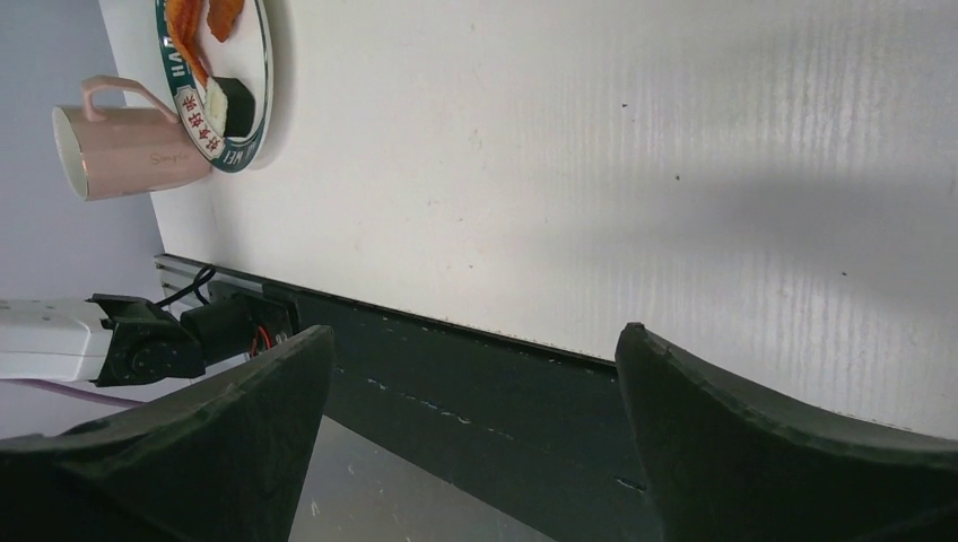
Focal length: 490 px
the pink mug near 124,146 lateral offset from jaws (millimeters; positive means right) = -313
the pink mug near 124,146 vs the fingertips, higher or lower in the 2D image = higher
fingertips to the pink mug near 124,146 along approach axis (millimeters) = 278
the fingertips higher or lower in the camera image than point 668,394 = higher
